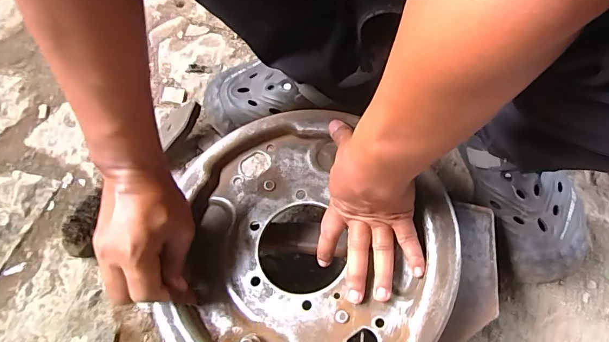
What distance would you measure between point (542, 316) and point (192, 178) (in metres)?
0.42

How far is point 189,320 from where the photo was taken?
38.4 centimetres

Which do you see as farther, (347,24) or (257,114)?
(257,114)

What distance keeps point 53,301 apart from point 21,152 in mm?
220

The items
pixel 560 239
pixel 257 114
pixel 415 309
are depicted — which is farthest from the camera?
pixel 257 114

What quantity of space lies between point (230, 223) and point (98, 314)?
205 mm

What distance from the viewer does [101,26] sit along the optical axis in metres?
0.32

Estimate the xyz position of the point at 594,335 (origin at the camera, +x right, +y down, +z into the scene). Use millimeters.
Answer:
(332, 189, 395)

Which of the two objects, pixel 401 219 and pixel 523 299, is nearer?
pixel 401 219

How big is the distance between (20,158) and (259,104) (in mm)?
340

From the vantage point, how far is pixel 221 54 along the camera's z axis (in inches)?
24.56

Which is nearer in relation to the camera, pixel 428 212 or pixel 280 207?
pixel 428 212

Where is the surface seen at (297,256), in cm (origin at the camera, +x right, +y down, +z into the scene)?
(-0.6, 10.7, 49.1)

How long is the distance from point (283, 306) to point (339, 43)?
0.922 ft

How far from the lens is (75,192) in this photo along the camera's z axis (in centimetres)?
57.8

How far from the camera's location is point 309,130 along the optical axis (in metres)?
0.44

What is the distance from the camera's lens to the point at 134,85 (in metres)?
0.34

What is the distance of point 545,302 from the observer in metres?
0.42

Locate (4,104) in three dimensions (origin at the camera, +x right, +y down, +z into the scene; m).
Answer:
(-0.415, -0.089, 0.651)

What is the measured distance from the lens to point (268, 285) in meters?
0.39

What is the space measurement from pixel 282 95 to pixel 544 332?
0.42 meters

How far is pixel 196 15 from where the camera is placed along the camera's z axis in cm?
67.3

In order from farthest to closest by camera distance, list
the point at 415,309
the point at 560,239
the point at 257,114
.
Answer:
the point at 257,114 > the point at 560,239 > the point at 415,309
